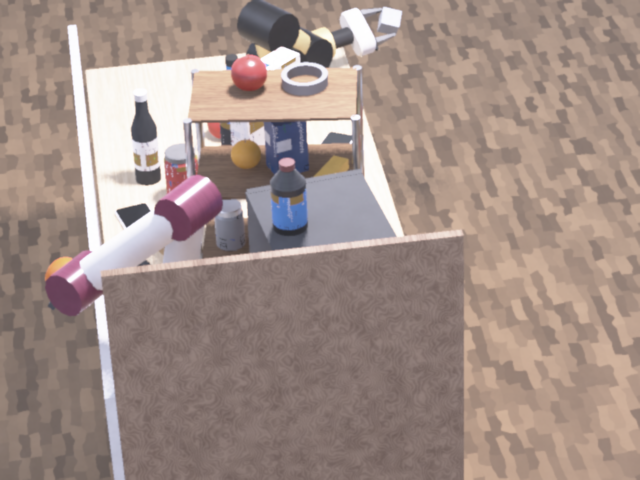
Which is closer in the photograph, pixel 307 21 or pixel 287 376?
pixel 287 376

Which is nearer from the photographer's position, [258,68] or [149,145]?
[258,68]

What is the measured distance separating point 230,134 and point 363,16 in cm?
63.8

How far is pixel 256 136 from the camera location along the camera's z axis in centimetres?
477.0

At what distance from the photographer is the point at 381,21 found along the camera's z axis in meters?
5.29

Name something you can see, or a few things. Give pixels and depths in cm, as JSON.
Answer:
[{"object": "cube", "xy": [389, 21], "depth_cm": 529.2}, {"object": "bottle", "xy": [145, 142], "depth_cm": 484.5}]

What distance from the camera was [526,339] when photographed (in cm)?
539.3

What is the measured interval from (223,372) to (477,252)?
70.08 inches

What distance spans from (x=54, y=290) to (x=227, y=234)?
1.862ft

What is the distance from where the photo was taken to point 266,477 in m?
4.22

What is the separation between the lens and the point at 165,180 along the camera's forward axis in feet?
15.86

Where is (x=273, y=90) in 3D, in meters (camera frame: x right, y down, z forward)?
(-0.098, -0.314, 4.481)

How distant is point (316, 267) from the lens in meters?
3.96

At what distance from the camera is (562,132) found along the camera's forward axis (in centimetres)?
621.8

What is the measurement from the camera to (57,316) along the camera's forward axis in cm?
555.6

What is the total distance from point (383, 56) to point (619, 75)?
73.2 centimetres

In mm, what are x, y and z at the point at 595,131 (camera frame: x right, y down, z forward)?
(802, -316, 6215)

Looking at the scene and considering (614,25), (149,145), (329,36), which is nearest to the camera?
(149,145)
